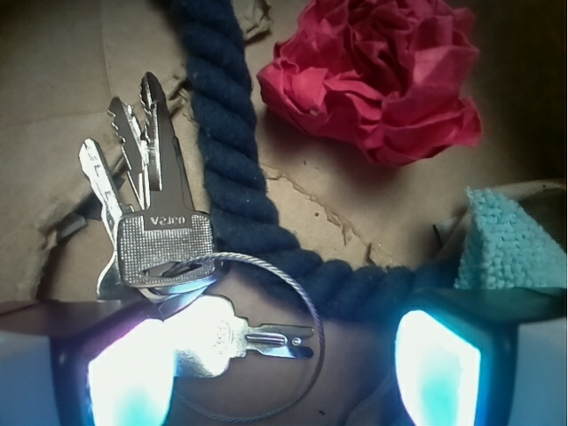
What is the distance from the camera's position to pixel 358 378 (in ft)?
0.30

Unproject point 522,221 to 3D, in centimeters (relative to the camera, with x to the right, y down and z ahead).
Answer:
(6.4, 0.1, 6.9)

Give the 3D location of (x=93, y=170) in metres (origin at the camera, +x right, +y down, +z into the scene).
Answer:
(-0.046, -0.012, 0.074)

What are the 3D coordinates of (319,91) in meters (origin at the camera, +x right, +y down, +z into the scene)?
(0.012, -0.030, 0.069)

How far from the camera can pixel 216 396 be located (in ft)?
0.27

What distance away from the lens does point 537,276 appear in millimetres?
64

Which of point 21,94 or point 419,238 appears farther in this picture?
point 419,238

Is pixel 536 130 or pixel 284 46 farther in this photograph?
pixel 536 130

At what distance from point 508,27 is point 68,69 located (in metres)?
0.15

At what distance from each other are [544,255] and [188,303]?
0.304 feet

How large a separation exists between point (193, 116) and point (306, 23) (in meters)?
0.04

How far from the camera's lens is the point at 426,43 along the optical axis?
0.193 feet

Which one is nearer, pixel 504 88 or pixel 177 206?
pixel 177 206

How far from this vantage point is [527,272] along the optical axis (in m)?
0.07

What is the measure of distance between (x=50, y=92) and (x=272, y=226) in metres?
0.08

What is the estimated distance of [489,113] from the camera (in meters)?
0.11

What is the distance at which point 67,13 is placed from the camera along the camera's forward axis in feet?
0.28

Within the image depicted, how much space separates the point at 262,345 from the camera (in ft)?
0.28

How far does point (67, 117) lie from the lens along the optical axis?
3.13 inches

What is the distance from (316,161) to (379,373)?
0.07 metres
